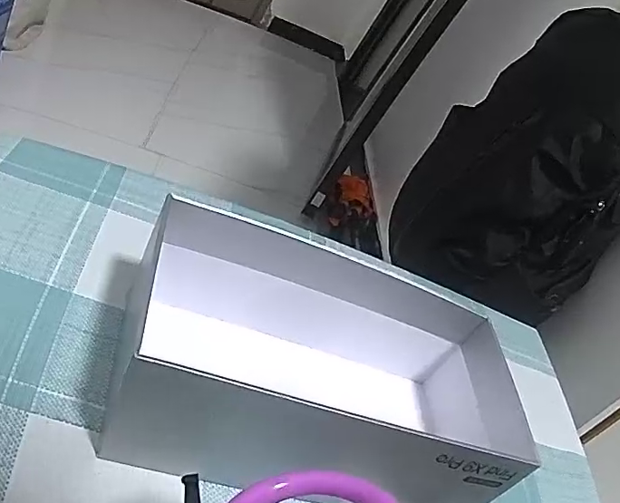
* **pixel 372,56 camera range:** 2.15 m.
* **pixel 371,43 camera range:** 2.19 m.
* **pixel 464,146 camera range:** 0.66 m.
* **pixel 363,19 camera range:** 2.35 m.
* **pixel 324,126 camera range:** 1.77 m.
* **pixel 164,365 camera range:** 0.16 m.
